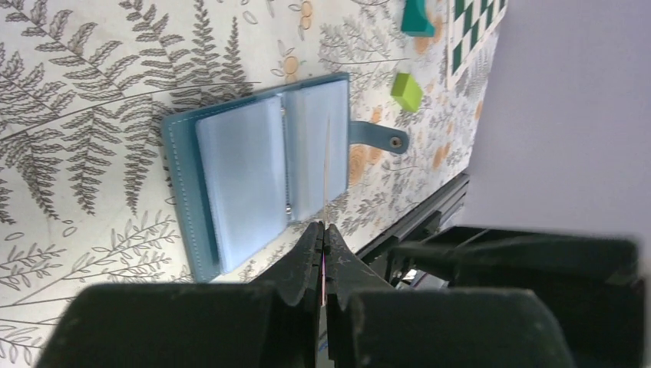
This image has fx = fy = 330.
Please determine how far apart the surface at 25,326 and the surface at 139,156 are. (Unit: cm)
8.1 centimetres
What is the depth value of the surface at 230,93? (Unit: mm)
181 millimetres
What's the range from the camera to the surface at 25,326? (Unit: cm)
13.2 centimetres
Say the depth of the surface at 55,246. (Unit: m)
0.133 metres
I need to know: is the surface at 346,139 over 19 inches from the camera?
No
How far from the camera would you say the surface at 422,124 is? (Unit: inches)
17.0 inches
